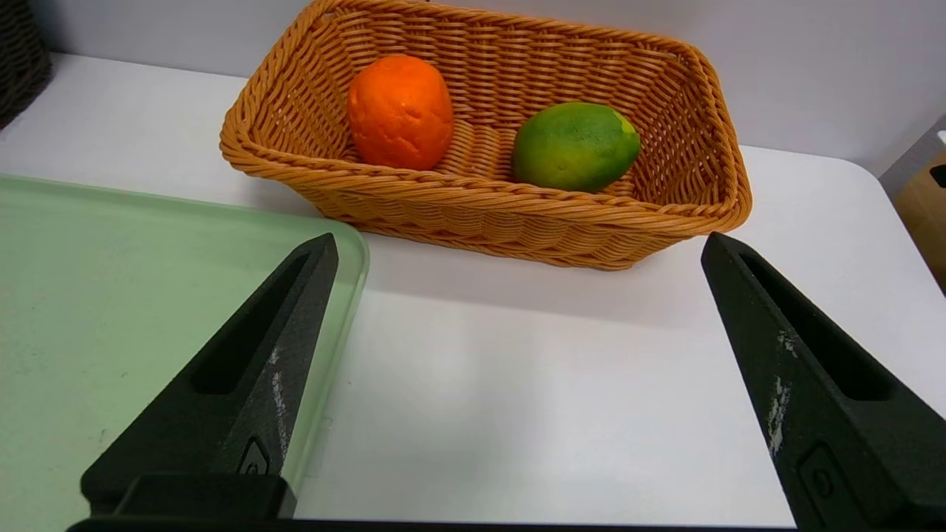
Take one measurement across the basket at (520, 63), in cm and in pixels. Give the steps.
True size ≈ 29.6 cm
Edge pixels: (238, 97), (744, 170)
Apparent size = √((744 − 238)² + (170 − 97)²) = 511 px
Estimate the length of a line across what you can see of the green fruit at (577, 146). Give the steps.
True size ≈ 8.2 cm
Edge pixels: (515, 138), (637, 154)
Apparent size = √((637 − 515)² + (154 − 138)²) = 123 px
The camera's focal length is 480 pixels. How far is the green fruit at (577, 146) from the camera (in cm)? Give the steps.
Depth = focal length × true size ÷ apparent size = 480 × 8.2 ÷ 123 = 32.0 cm
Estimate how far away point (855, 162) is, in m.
0.45
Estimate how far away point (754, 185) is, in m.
0.42
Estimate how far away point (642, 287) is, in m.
0.34
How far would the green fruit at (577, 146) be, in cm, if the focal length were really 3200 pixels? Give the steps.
Depth = focal length × true size ÷ apparent size = 3200 × 8.2 ÷ 123 = 213.3 cm
